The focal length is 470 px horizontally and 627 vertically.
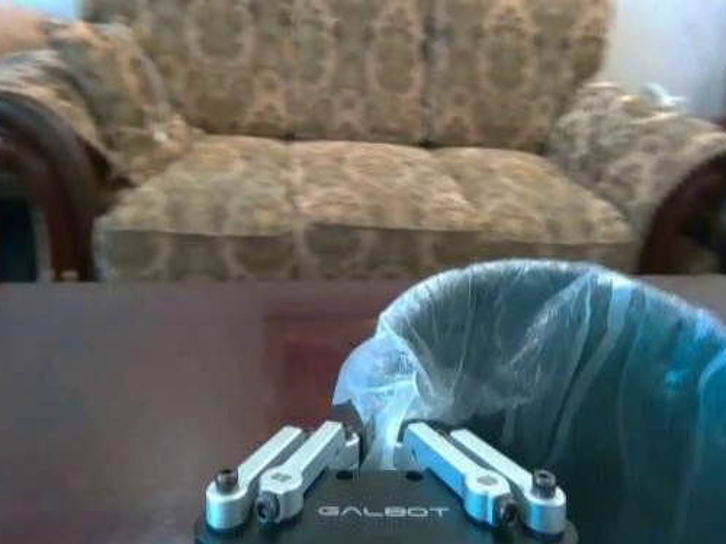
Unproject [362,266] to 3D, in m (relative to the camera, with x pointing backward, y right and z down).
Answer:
(-1.322, -0.006, -0.014)

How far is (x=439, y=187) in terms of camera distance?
4.937 ft

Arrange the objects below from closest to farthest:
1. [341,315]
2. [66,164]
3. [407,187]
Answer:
[341,315], [66,164], [407,187]

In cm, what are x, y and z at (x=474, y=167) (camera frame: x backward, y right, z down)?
(-169.7, 39.3, -28.2)

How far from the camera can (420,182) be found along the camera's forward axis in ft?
4.918

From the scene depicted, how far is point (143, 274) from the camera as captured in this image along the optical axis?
1224 millimetres

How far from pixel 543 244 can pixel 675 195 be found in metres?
0.452

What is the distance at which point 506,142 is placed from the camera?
6.185 ft

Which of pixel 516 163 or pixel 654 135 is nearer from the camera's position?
pixel 654 135

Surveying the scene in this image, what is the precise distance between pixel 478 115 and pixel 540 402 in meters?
1.646

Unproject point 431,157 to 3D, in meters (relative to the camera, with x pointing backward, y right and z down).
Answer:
(-1.758, 0.252, -0.322)

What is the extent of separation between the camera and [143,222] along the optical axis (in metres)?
1.201

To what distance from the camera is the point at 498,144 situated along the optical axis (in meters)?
1.880

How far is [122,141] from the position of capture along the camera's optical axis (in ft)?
4.205

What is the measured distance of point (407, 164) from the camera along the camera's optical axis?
1617 millimetres

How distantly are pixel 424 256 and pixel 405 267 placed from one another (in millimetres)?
61

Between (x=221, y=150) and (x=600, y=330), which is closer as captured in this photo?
(x=600, y=330)

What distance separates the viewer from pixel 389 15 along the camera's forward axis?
5.685 feet

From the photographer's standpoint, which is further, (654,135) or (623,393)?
(654,135)

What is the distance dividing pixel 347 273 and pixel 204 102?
0.764m

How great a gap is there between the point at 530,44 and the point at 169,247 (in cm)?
144.2

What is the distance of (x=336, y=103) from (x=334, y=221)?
1.921 ft

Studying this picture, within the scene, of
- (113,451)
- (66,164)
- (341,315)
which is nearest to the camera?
(113,451)
